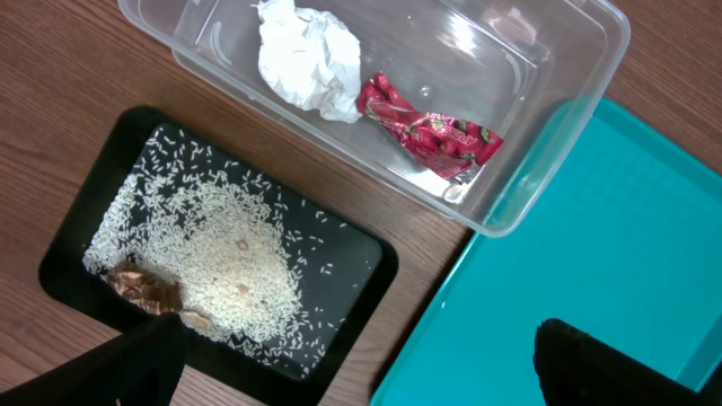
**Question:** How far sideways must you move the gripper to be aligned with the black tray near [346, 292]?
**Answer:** Left: 0.016 meters.

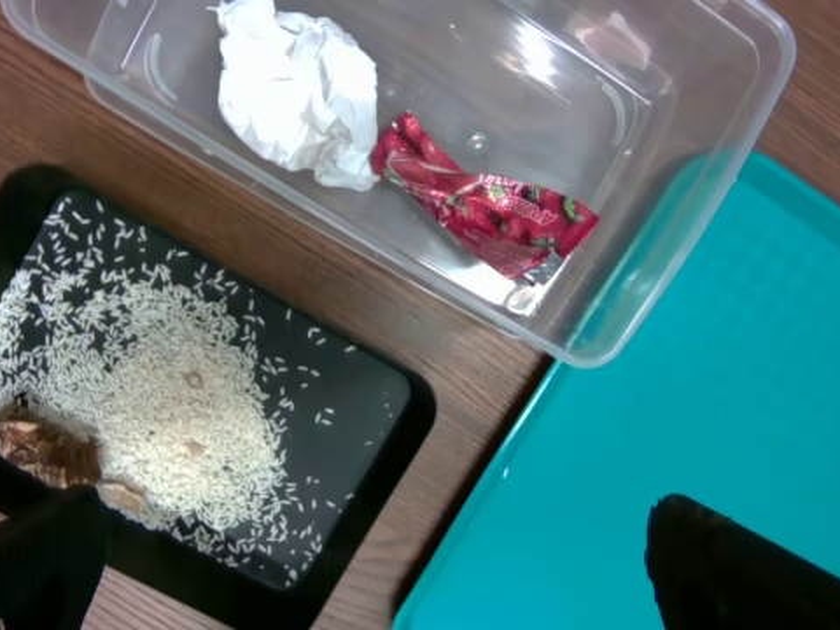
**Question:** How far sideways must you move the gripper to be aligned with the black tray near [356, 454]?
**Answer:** Left: 0.016 meters.

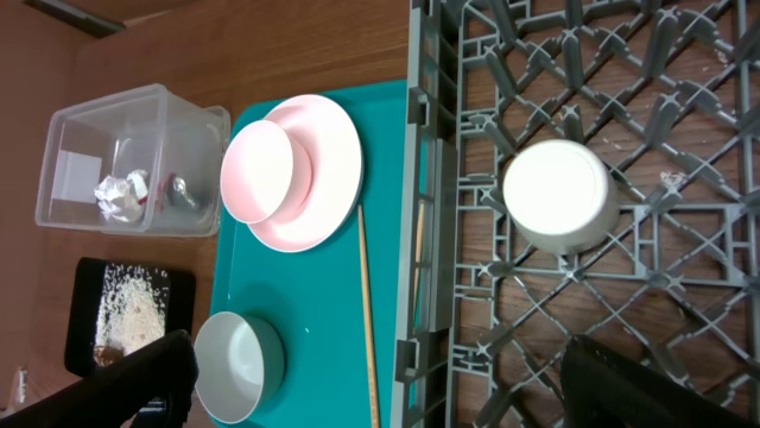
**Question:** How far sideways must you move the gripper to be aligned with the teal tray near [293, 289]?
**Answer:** Left: 0.100 meters.

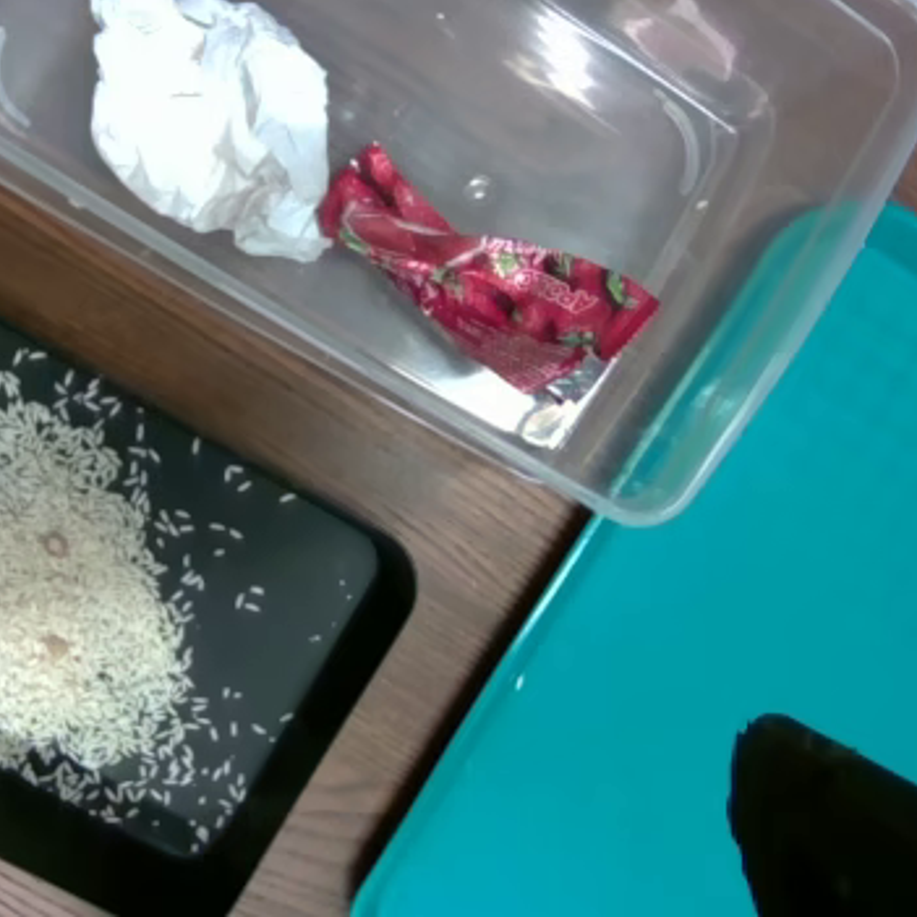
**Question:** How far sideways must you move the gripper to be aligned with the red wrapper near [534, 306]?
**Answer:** Right: 0.073 meters.

